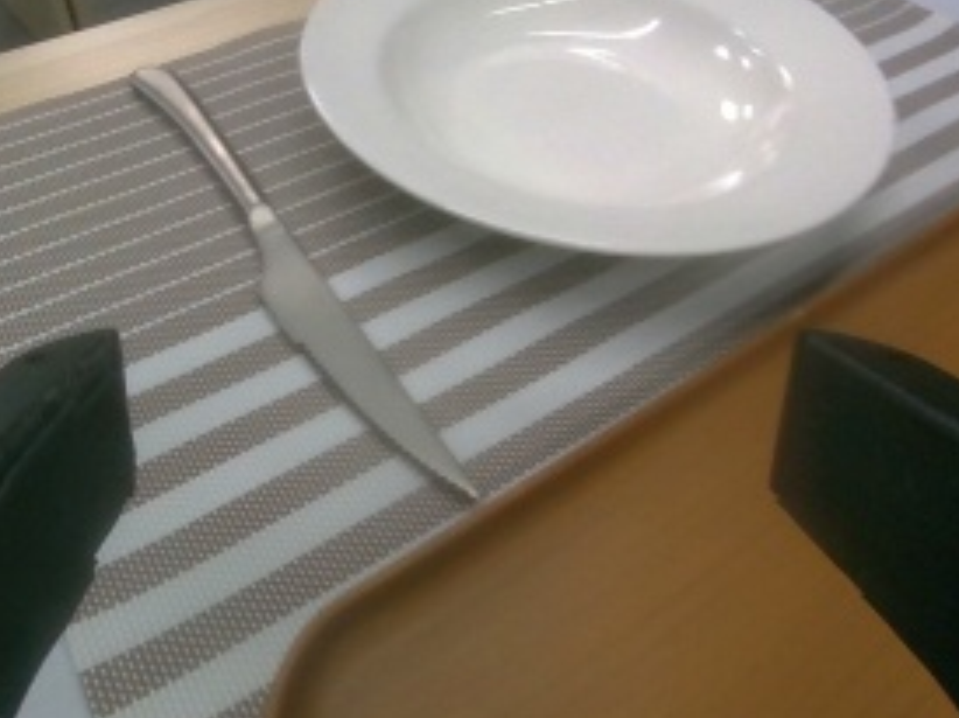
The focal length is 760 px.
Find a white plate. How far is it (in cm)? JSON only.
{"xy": [582, 78], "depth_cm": 31.7}
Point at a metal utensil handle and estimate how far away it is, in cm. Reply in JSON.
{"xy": [152, 78], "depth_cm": 31.1}
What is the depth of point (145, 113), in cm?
30.6
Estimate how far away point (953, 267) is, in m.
0.253
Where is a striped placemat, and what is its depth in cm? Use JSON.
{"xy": [533, 337], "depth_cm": 23.5}
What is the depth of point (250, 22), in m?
0.393
